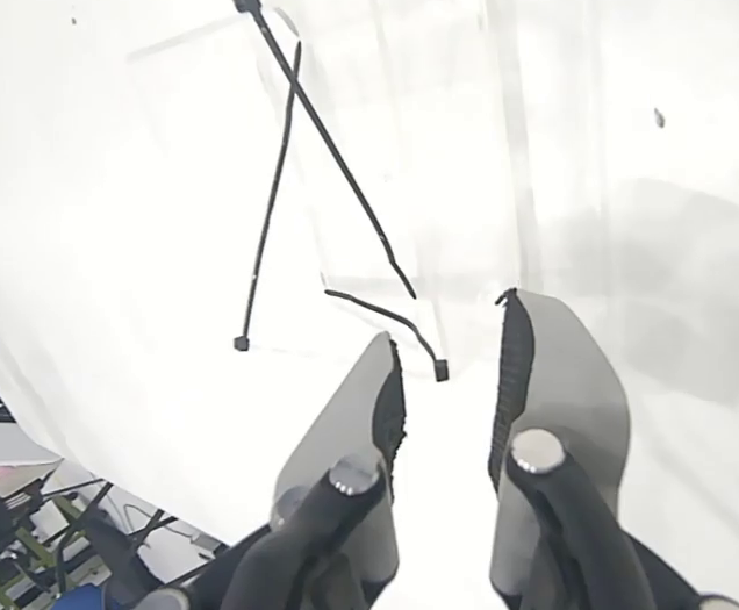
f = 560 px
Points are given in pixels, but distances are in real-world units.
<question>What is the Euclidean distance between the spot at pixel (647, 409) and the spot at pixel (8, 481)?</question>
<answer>3.306m</answer>
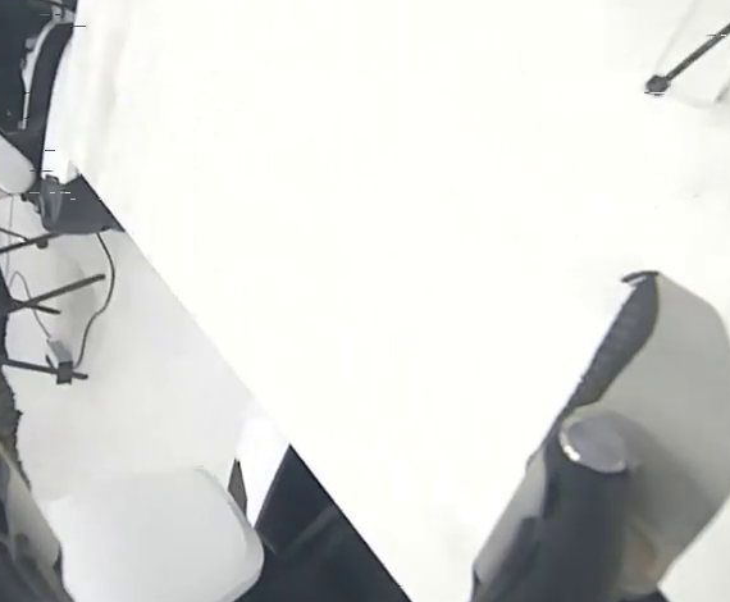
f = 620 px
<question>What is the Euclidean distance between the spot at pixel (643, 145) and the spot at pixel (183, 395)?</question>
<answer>1.928m</answer>
